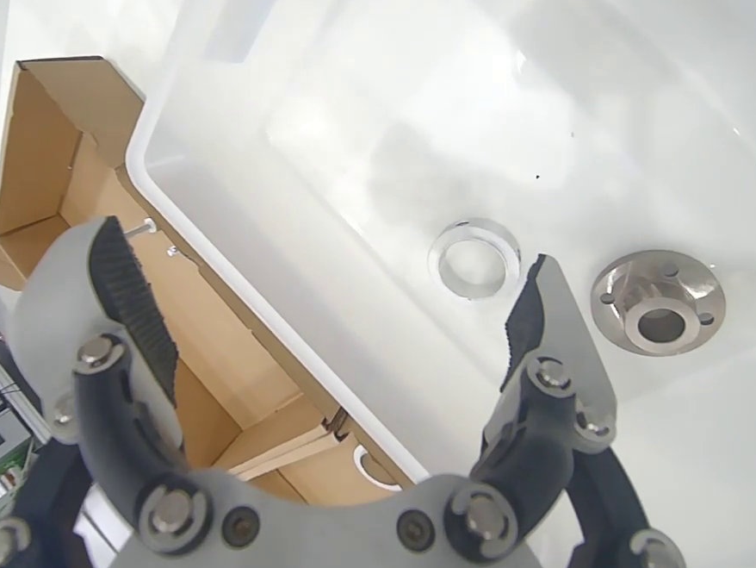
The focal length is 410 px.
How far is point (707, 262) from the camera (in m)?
0.183
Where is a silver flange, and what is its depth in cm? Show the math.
Location: (656, 302)
Edge pixels: (658, 250), (658, 355)
Apparent size = 355 - 250 = 105 px
True size ~ 4.9 cm
Depth = focal length * true size / apparent size = 410 * 4.9 / 105 = 19.1 cm
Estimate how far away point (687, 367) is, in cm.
20.2
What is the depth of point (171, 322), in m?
0.414
